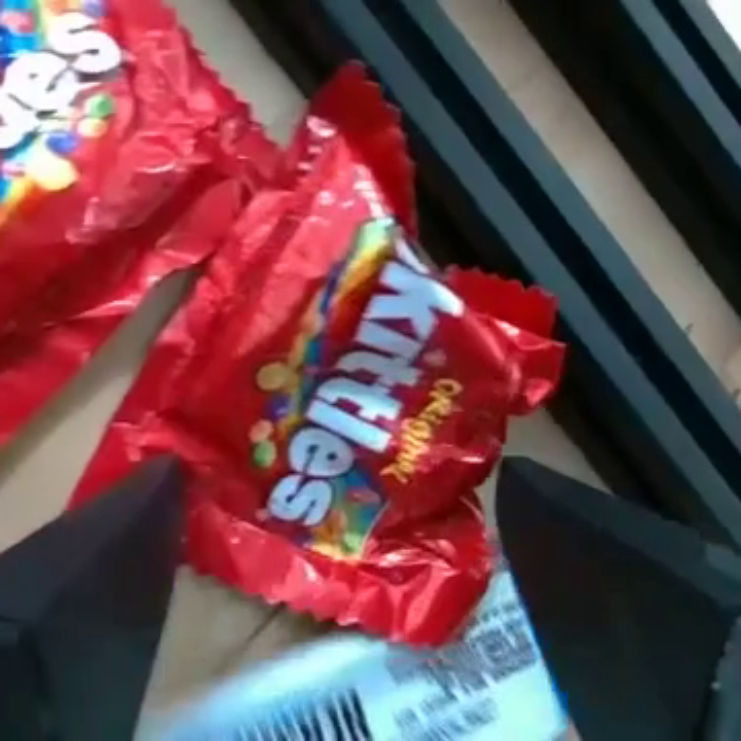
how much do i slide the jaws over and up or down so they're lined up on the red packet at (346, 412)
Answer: left: 0.1 cm, then up: 1.2 cm
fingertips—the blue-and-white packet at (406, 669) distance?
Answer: approx. 3.5 cm
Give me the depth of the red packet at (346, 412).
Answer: approx. 10.6 cm
